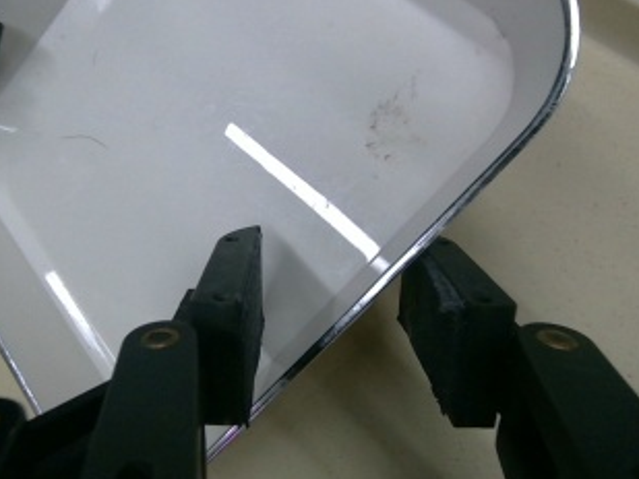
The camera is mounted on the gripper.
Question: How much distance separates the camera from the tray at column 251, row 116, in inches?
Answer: 4.6

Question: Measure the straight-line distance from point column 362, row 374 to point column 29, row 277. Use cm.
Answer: 10.6

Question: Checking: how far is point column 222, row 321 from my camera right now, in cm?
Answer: 6.8

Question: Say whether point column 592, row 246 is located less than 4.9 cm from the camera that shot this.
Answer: no

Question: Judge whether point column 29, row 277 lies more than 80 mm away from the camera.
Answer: yes

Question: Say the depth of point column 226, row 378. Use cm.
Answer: 7.0

